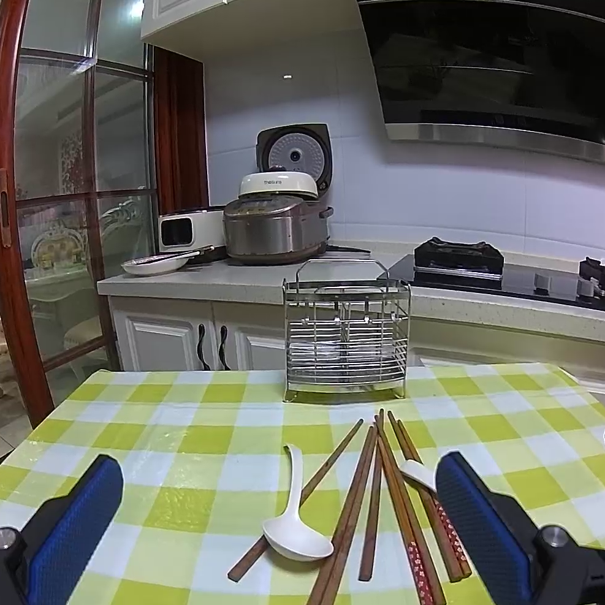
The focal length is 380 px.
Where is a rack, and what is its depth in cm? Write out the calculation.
Position in the image: (346, 341)
Edges: (285, 331), (409, 329)
Size in pixels = √((409 − 285)² + (331 − 329)²) = 124 px
Physical size ≈ 15.4 cm
Depth = focal length × physical size / size in pixels = 380 × 15.4 / 124 = 47.2 cm
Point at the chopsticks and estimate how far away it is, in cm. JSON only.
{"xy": [373, 513], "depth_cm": 29.3}
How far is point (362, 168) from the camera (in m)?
1.117
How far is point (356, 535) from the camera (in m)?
0.273
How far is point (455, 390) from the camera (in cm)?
49.5
